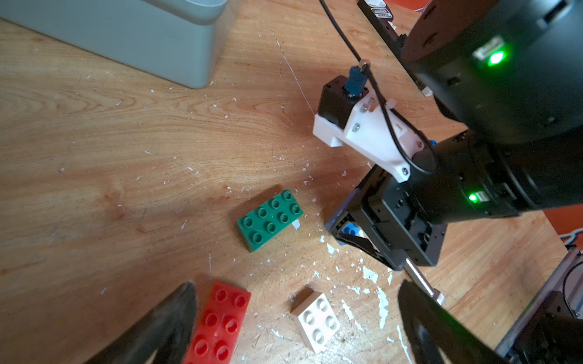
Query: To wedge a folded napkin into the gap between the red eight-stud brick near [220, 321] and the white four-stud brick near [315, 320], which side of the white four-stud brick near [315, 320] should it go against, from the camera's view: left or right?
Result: Left
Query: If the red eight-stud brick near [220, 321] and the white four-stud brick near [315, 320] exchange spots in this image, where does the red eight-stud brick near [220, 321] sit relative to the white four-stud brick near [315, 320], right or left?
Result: Right
